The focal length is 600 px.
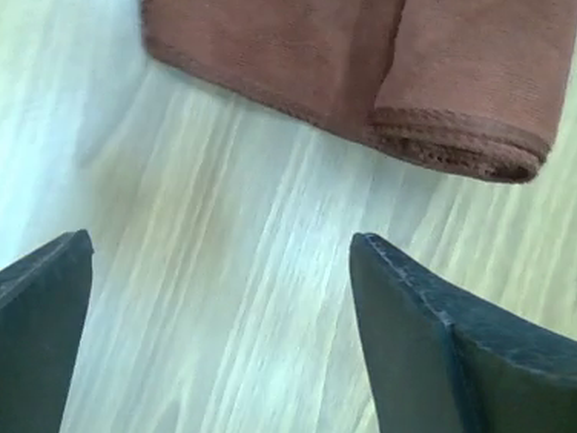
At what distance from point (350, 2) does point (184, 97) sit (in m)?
0.080

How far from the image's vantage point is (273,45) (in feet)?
0.804

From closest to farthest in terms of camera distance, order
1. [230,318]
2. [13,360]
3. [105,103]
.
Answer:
[13,360], [105,103], [230,318]

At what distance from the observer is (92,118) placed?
9.36 inches

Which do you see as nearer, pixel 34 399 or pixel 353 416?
pixel 34 399

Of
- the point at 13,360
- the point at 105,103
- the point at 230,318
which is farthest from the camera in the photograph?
the point at 230,318

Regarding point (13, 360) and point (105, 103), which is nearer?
point (13, 360)

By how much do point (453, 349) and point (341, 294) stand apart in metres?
0.185

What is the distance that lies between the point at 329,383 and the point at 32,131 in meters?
0.166

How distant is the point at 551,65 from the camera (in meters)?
0.204

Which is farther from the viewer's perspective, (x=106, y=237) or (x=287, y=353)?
(x=287, y=353)

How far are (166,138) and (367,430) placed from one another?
157 millimetres

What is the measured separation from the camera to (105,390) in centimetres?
25.3

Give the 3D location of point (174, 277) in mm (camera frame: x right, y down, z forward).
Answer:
(-48, 25, 252)

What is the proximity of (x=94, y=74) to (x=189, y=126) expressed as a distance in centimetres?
4.4

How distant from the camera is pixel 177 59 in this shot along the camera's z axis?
0.237 m

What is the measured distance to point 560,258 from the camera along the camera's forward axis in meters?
0.283

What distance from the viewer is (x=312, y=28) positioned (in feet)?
0.810

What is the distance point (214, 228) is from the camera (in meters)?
0.253

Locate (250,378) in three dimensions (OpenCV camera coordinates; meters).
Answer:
(-0.017, 0.070, 0.264)

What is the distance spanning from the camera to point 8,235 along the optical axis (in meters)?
0.238

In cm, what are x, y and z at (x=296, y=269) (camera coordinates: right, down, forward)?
(0.3, 2.2, 26.2)

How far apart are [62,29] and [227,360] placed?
15.4cm
